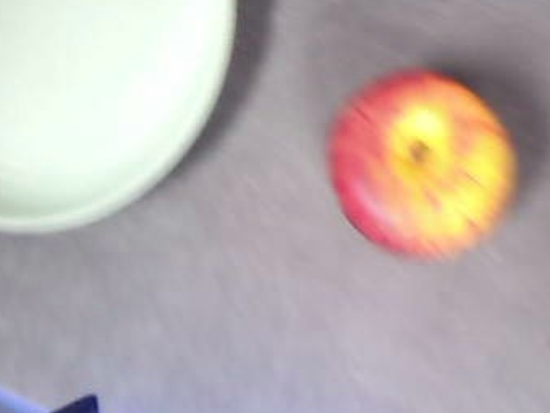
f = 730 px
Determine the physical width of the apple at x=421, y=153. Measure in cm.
7.2
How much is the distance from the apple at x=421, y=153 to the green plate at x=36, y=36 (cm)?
21.5
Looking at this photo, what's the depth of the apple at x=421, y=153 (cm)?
26.9
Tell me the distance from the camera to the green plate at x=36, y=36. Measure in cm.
35.9
